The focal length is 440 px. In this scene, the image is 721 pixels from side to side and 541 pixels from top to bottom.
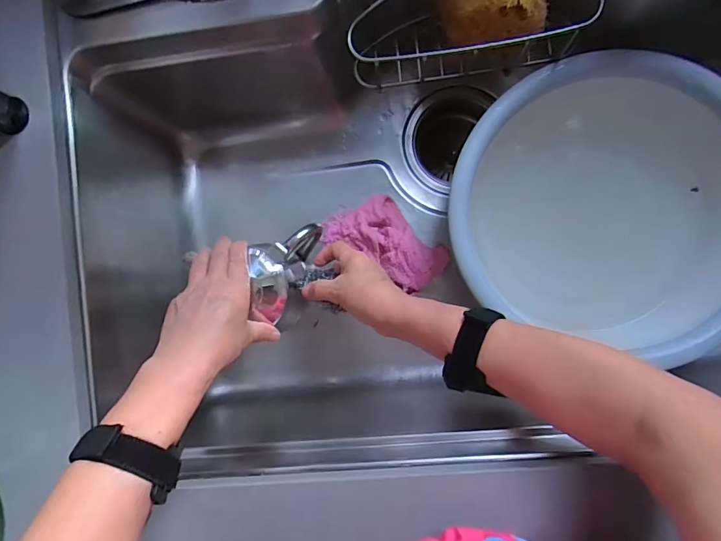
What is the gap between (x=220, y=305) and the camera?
38.5cm

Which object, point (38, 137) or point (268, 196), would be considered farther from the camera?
point (268, 196)

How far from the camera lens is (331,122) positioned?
0.608 m

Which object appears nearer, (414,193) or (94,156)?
(94,156)

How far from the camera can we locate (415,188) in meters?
0.576

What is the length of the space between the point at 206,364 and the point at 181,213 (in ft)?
0.947

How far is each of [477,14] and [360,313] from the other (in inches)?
12.05

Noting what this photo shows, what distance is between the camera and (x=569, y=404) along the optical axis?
299mm

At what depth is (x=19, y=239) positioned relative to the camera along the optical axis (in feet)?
1.292

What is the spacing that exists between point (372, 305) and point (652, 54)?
1.253 feet

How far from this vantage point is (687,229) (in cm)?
52.0

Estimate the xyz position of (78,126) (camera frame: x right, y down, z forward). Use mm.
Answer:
(-262, -133, 414)

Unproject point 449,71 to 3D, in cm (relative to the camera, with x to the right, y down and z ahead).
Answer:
(9.5, -21.4, 47.7)

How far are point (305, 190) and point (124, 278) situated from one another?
0.243 m

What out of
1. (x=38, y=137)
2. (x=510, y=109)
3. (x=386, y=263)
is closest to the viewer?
(x=38, y=137)

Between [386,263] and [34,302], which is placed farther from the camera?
[386,263]

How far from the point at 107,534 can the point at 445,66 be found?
0.492 meters

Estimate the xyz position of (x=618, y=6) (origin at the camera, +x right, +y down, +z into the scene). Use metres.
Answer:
(0.249, -0.255, 0.426)

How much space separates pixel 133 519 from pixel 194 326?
5.63 inches

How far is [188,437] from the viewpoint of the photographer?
539 millimetres

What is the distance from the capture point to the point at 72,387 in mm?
388

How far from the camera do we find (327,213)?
587mm

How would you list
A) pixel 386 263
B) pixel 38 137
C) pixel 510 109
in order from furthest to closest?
pixel 386 263, pixel 510 109, pixel 38 137
